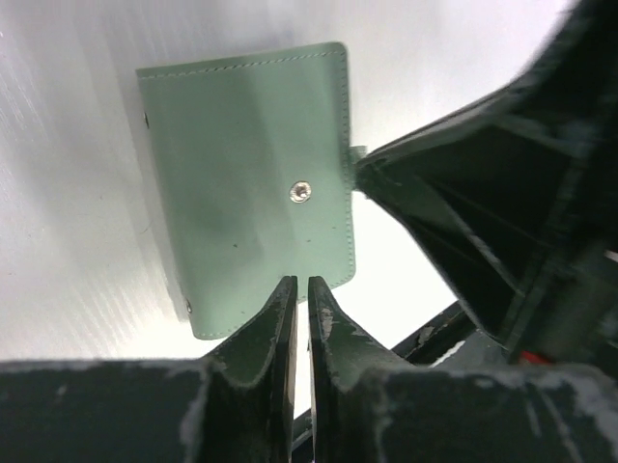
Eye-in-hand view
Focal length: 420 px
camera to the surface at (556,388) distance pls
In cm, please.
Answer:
About 3.2 cm.
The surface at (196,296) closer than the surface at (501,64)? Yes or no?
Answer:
Yes.
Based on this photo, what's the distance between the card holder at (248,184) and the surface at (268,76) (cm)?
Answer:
About 3.9 cm.
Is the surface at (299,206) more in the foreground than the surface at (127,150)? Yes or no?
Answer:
No.
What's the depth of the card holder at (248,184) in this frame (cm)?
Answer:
About 15.4 cm.
